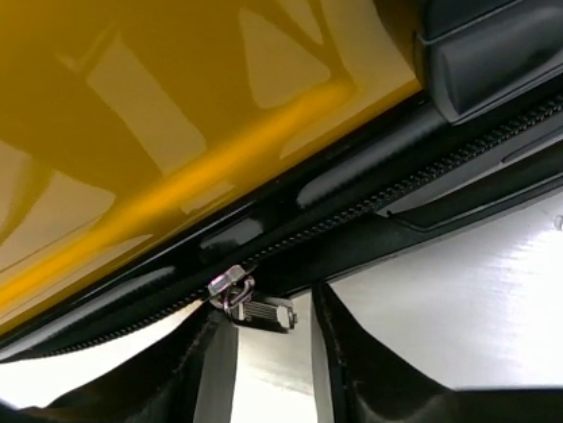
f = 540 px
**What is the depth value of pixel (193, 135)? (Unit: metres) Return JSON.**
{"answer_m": 0.081}

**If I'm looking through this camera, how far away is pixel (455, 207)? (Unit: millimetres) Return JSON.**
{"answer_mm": 137}

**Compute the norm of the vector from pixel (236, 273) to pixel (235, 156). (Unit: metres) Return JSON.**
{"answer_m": 0.043}

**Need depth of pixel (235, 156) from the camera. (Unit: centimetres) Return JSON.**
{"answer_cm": 8.7}

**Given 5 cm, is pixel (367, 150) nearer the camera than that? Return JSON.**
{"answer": false}

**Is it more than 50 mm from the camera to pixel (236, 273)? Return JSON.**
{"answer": true}

